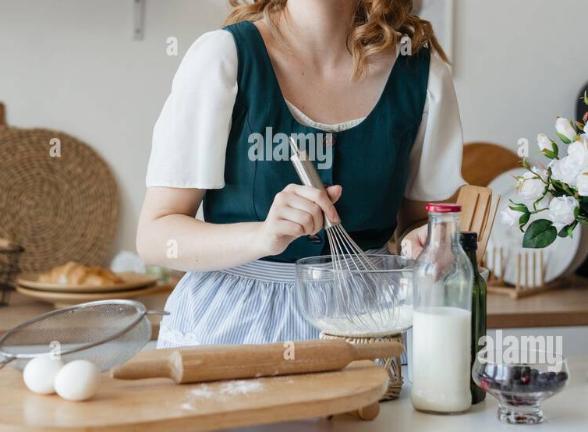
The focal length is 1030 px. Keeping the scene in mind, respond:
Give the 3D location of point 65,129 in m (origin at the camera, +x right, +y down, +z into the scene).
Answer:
(-0.59, -0.22, 2.62)

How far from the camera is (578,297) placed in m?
2.59

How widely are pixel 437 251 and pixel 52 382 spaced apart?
17.7 inches

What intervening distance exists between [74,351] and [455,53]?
1.95 m

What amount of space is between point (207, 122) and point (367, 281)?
1.32 ft

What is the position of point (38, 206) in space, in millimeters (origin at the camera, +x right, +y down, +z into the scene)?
(-655, -25, 2631)

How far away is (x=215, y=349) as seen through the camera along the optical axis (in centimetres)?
113

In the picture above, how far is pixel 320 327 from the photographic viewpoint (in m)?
1.24

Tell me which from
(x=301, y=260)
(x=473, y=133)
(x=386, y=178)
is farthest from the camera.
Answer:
(x=473, y=133)

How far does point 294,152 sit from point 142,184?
4.85 feet

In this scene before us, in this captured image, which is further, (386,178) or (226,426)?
(386,178)

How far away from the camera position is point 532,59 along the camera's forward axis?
2.89 m

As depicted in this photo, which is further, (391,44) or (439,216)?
(391,44)

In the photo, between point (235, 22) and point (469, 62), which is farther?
point (469, 62)

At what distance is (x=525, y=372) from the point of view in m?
1.17

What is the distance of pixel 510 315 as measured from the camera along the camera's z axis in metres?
2.38

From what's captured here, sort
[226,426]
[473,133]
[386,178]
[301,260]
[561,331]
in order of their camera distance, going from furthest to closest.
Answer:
[473,133] > [561,331] > [386,178] > [301,260] > [226,426]

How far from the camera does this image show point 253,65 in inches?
60.3

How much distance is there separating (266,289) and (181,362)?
17.8 inches

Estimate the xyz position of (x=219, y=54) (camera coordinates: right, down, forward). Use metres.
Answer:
(-0.11, -0.24, 1.52)

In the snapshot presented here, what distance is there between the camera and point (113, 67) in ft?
8.61

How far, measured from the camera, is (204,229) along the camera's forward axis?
55.8 inches

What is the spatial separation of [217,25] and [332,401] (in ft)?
5.75
